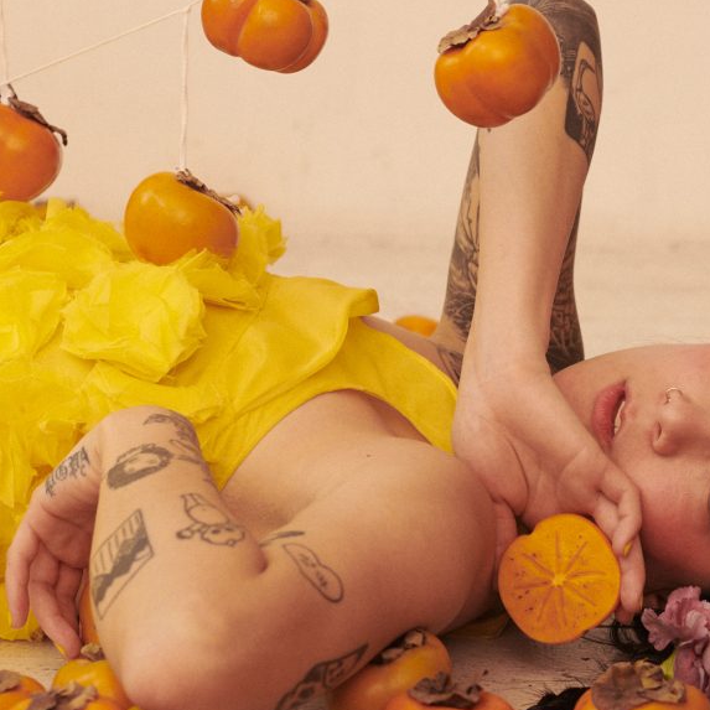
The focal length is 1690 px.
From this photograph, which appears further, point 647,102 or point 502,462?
point 647,102

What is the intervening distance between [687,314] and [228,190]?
5.81ft

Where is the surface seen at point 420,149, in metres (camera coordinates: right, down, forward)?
(0.19, -0.59, 4.86)

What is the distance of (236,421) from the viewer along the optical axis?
163cm

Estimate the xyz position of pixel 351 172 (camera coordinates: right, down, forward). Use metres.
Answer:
(-0.01, -0.53, 4.89)

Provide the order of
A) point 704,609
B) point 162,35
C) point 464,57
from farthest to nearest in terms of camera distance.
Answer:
1. point 162,35
2. point 704,609
3. point 464,57

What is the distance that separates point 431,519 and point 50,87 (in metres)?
3.54

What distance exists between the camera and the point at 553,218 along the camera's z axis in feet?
6.00

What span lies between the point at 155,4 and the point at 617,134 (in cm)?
136

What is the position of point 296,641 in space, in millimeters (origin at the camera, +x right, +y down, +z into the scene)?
(-46, 225, 1324)

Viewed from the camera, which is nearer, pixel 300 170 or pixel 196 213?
pixel 196 213

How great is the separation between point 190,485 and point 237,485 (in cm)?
18

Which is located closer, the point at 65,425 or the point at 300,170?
the point at 65,425

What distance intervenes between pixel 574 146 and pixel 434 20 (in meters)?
3.01

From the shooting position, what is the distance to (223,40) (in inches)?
55.7

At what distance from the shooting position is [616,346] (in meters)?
3.07

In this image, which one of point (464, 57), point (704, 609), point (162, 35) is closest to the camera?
point (464, 57)

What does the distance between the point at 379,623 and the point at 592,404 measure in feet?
1.26

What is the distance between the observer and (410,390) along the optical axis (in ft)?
5.86

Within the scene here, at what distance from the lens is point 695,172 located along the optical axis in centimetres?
478

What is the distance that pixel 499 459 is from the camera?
164cm

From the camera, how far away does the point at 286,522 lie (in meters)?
1.57

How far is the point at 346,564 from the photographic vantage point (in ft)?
4.55
